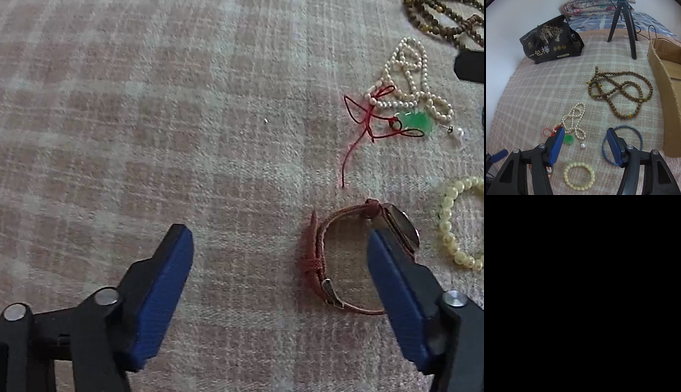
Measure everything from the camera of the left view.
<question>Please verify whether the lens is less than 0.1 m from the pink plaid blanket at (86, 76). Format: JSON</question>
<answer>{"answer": false}</answer>
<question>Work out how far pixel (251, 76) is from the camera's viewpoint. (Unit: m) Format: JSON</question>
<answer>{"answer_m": 0.193}</answer>
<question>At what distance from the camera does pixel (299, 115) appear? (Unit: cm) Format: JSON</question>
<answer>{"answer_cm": 18.7}</answer>
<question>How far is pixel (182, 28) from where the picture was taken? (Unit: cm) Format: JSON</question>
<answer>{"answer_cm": 20.0}</answer>
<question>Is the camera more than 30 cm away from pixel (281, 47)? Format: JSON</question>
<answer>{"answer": false}</answer>
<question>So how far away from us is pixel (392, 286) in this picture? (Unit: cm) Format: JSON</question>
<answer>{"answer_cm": 9.1}</answer>
